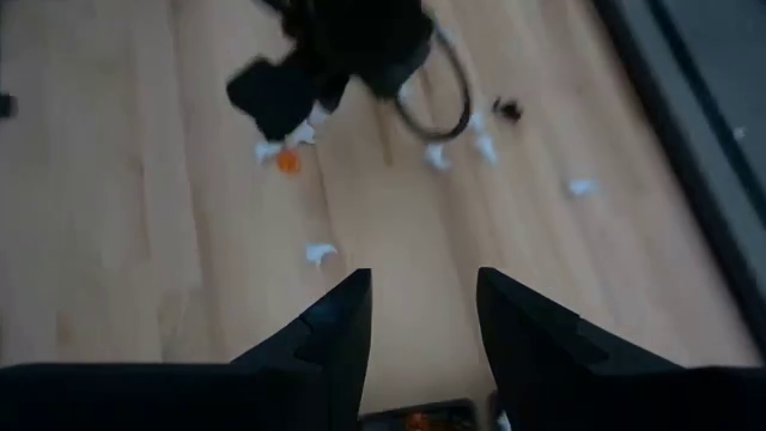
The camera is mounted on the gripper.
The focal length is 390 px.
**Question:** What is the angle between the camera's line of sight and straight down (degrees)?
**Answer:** 16°

